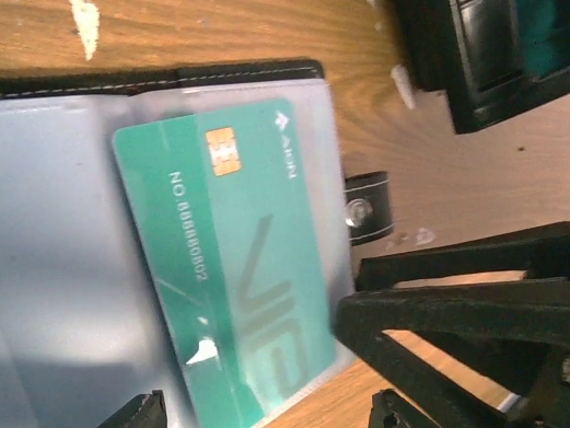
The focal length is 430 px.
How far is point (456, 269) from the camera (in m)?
0.157
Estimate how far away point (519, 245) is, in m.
0.148
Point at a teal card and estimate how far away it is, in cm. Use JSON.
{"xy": [214, 182], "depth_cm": 10.5}
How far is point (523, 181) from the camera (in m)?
0.302
